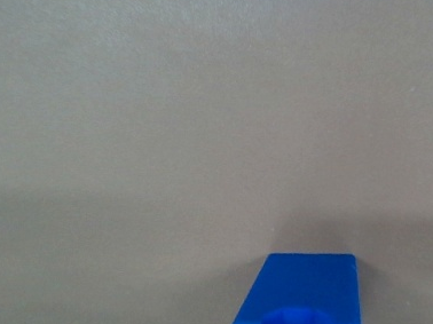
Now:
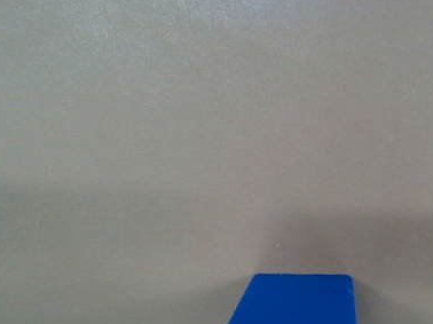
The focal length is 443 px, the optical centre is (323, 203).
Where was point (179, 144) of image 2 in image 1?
[184, 141]
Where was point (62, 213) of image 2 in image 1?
[80, 203]
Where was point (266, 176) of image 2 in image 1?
[261, 169]
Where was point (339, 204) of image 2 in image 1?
[326, 192]
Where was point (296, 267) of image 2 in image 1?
[288, 248]
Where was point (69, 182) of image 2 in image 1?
[87, 176]
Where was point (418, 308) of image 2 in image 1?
[396, 283]
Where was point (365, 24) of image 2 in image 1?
[347, 35]
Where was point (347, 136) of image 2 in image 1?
[332, 133]
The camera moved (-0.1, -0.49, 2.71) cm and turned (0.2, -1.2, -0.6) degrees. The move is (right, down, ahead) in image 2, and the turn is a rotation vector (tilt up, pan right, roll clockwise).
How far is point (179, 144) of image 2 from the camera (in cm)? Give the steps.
Same point in image 1: (184, 141)
Lens distortion: small
Without the rotation = (184, 141) rotated by (-0.2, 1.2, 0.6) degrees = (195, 142)
Shift in x = 195 - 179 = 16 px
Pixels from centre = 195 - 323 = -128 px
Depth = (focal length * move right - pixels from centre * move ahead) / shift = (443 * (-0.1) - (-128) * 2.71) / 16 = (-44.3 - (-346.88)) / 16 = 302.58 / 16 = 18.9 cm
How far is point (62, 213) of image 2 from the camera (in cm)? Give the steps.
Same point in image 1: (80, 203)
Lens distortion: small
Without the rotation = (80, 203) rotated by (-0.2, 1.2, 0.6) degrees = (92, 202)
Shift in x = 92 - 62 = 30 px
Pixels from centre = 92 - 323 = -231 px
Depth = (focal length * move right - pixels from centre * move ahead) / shift = (443 * (-0.1) - (-231) * 2.71) / 30 = (-44.3 - (-626.01)) / 30 = 581.71 / 30 = 19.4 cm
